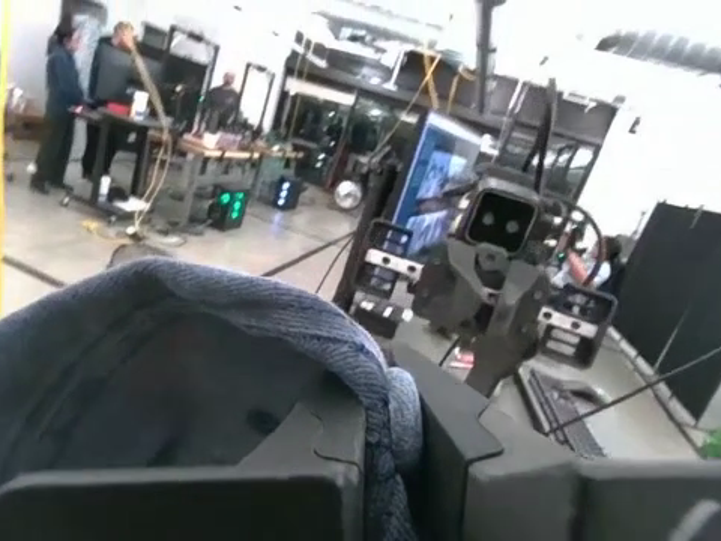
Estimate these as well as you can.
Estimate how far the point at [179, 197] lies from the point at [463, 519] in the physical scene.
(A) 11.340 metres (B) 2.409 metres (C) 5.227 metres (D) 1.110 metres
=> (C)
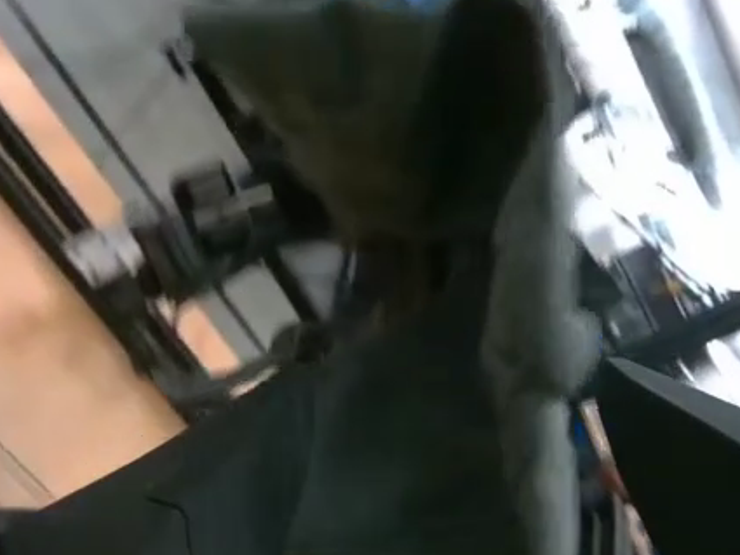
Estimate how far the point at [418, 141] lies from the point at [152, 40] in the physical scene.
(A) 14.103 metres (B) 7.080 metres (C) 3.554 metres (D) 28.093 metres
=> (C)
